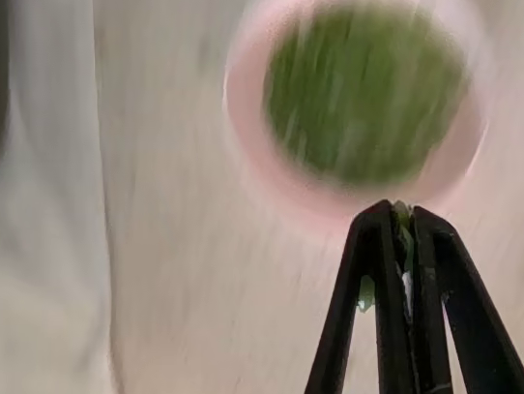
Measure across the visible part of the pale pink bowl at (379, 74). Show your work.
Physical size: about 14.7 cm
Edge pixels: (228, 117), (487, 45)
Size in the image = sqrt((487 - 228)^2 + (117 - 45)^2) = 269 px
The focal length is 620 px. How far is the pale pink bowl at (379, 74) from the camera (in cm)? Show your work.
Distance from the camera = focal length * physical size / size in the image = 620 * 14.7 / 269 = 33.9 cm
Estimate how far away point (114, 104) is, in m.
0.372
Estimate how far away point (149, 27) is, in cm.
35.9
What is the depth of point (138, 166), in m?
0.379
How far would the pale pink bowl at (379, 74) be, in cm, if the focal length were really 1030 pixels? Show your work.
Distance from the camera = focal length * physical size / size in the image = 1030 * 14.7 / 269 = 56.3 cm
